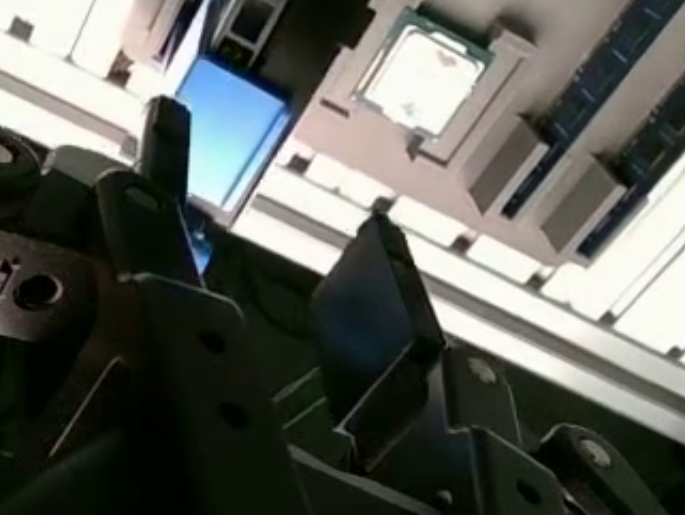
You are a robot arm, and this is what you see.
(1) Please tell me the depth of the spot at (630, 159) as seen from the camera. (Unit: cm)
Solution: 34.0cm.
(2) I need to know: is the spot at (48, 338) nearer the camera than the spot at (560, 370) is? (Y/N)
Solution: Y.
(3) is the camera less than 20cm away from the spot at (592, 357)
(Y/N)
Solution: N.
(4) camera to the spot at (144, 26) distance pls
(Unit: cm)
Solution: 30.3cm.
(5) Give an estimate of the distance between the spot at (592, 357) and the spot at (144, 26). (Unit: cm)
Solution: 25.5cm.
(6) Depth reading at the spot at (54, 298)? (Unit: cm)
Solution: 10.4cm.
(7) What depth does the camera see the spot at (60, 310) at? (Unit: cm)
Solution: 10.4cm.
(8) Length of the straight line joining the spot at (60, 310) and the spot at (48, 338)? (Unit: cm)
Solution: 0.4cm.
